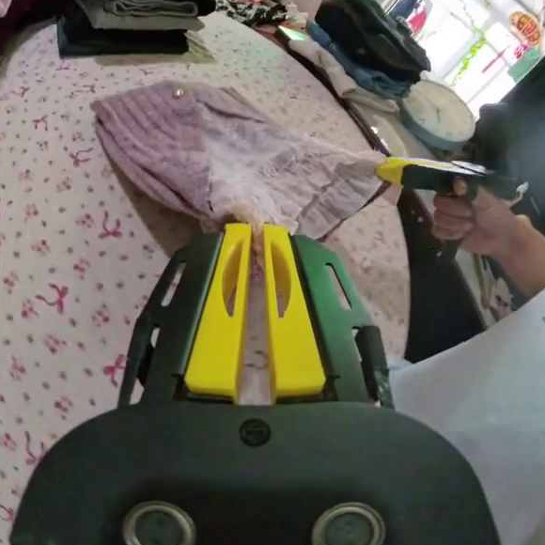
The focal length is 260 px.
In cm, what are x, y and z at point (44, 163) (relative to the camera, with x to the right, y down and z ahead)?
(-27.7, -12.1, 22.7)

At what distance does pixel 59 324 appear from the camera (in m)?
0.19

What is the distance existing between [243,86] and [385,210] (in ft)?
1.36

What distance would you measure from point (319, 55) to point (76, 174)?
0.77 metres

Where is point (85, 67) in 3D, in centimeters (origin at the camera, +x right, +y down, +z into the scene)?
(-33.4, -35.0, 29.8)

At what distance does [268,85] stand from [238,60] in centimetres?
10.9

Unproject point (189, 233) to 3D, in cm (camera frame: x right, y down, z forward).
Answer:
(-9.7, -4.4, 29.5)

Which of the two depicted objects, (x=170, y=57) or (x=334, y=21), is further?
(x=334, y=21)

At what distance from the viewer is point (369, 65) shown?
0.60 m

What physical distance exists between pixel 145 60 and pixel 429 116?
3.245 ft

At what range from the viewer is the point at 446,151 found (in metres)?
0.86

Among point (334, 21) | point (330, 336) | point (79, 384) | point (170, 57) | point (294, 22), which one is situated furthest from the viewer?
point (294, 22)

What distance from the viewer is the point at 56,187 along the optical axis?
0.23 meters

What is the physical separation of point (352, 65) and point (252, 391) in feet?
2.72

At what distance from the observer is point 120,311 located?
23.0 centimetres

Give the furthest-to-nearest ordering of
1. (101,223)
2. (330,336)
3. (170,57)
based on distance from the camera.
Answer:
(170,57) → (101,223) → (330,336)

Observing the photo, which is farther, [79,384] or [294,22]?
[294,22]

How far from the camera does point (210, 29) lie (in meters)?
0.53

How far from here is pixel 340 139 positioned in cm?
57.2

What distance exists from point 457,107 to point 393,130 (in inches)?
17.67

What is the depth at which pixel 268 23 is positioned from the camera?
883 mm

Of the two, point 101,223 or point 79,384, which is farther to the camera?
point 101,223

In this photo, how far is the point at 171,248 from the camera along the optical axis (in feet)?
0.92
